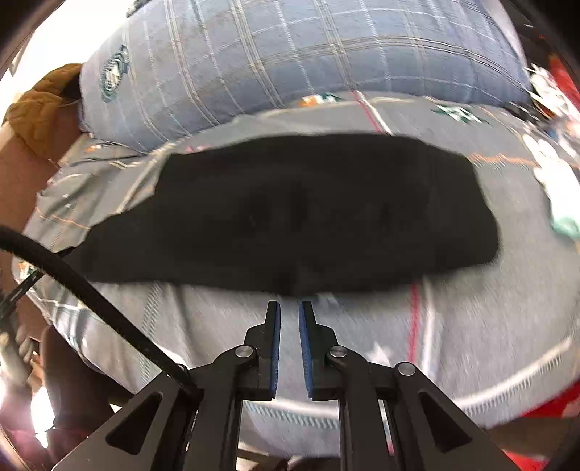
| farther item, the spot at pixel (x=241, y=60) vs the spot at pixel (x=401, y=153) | spot at pixel (x=241, y=60) |
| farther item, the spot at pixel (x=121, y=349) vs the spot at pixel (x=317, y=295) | spot at pixel (x=121, y=349) |
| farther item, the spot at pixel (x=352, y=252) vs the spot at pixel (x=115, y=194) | spot at pixel (x=115, y=194) |
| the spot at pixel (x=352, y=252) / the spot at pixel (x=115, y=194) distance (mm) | 517 |
